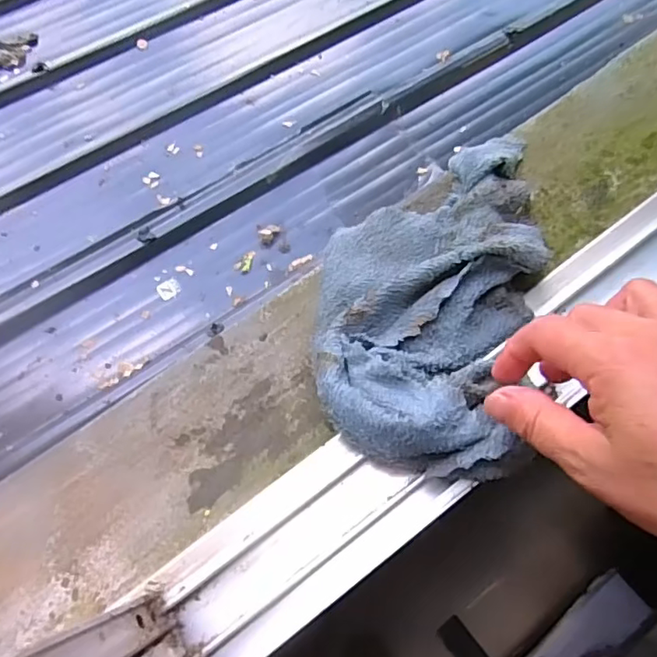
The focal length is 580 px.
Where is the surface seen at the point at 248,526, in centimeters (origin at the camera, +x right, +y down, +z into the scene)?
(-4.4, 10.9, 31.8)

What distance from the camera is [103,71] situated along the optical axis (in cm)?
113.4

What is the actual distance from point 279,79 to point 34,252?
0.569 meters

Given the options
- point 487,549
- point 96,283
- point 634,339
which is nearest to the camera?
point 634,339

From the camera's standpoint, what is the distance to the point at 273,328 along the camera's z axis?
36.9 cm

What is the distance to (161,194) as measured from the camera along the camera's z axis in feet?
3.353

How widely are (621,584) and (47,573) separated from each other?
0.804m

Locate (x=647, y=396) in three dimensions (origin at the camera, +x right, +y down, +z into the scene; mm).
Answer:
(114, 24, 206)

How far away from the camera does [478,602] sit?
1.048 m

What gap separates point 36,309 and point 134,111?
1.434ft

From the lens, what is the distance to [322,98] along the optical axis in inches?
44.24

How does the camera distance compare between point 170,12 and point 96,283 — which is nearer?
point 96,283

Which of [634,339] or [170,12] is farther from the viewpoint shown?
[170,12]

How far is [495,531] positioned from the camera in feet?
3.479

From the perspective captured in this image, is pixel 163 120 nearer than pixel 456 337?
No

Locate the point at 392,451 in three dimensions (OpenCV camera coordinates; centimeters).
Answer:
(3.3, 6.4, 29.9)

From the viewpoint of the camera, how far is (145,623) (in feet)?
0.894

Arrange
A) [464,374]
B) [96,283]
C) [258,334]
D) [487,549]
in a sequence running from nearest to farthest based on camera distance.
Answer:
1. [464,374]
2. [258,334]
3. [96,283]
4. [487,549]

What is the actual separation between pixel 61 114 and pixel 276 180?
43.4cm

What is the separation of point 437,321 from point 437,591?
35.52 inches

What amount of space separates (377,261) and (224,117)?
849 millimetres

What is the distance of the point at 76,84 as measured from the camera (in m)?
1.117

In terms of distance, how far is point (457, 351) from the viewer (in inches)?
13.00
